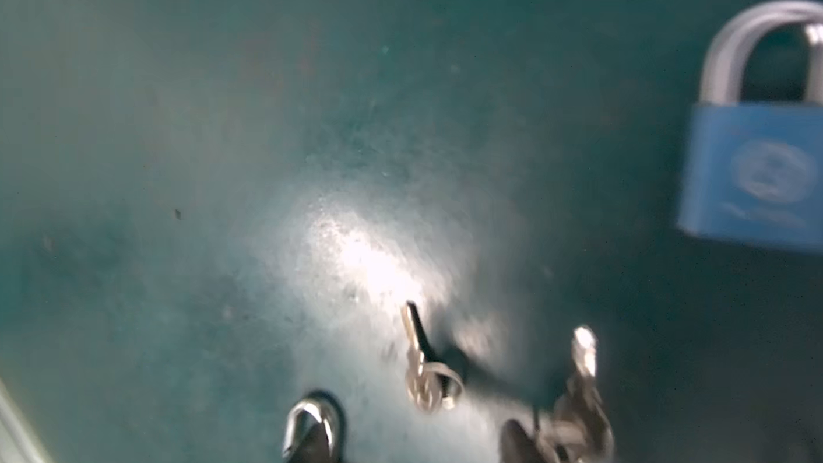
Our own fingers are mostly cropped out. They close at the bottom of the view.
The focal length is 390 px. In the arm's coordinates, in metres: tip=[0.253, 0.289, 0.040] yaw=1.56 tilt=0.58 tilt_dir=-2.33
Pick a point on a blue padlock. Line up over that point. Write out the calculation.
Blue padlock: at (774, 158)
Going straight down, the gripper lands at: (448, 395)
Offset right in the picture ≈ 0.067 m
Offset up in the picture ≈ 0.063 m
Picture right, in the arm's axes = (cos(yaw), sin(yaw)) = (cos(1.56), sin(1.56)) = (0.011, 1.000)
Picture up, in the arm's axes = (-sin(yaw), cos(yaw)) = (-1.000, 0.011)
Move = offset right × picture right + offset up × picture up = 0.067 × (0.011, 1.000) + 0.063 × (-1.000, 0.011) = (-0.062, 0.068) m
Goal = tip + move = (0.253, 0.289) + (-0.062, 0.068) = (0.191, 0.357) m
Length of the move = √((-0.062)² + 0.068²) = 0.092 m
Lined up already (within 0.02 m)? 0.092 ≥ 0.02, so no
